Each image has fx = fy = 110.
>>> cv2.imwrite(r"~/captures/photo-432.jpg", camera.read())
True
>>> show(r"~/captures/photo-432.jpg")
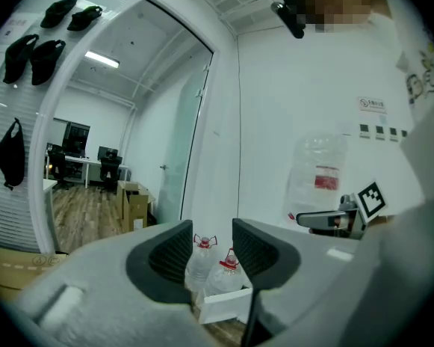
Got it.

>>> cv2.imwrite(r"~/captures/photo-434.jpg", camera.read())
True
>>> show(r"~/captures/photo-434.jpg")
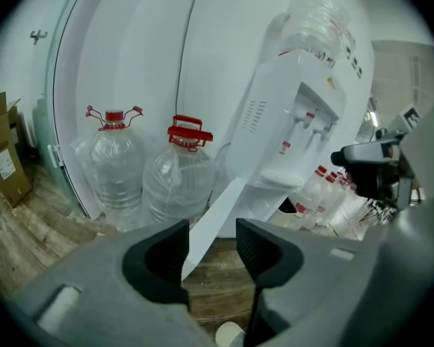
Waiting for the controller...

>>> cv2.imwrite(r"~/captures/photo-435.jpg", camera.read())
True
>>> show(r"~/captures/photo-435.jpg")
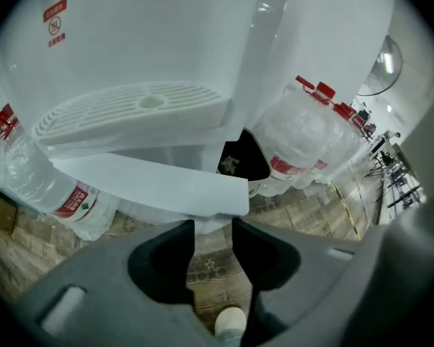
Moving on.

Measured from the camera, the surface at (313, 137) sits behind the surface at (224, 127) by 0.4 feet.
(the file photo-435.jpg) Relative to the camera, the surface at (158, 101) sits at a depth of 0.2 feet.
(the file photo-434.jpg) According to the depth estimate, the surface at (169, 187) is 0.9 feet from the camera.
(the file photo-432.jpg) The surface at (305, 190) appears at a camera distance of 1.4 feet.
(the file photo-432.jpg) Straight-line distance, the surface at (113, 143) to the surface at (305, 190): 14.6 feet.
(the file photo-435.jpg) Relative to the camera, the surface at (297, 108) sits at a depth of 0.9 feet.
